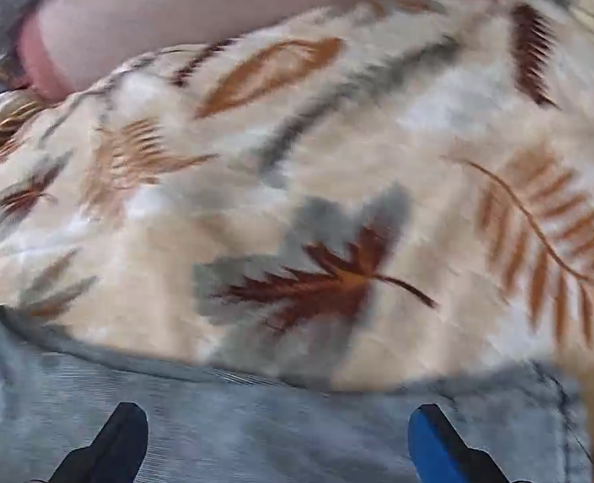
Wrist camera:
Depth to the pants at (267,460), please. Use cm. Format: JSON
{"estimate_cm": 17.8}
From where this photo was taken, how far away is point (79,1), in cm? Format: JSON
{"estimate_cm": 48.1}
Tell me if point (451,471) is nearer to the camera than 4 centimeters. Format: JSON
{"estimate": false}
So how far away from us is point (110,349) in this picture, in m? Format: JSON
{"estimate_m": 0.252}
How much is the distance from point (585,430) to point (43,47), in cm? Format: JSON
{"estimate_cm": 77.5}
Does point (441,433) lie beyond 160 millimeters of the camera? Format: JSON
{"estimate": false}
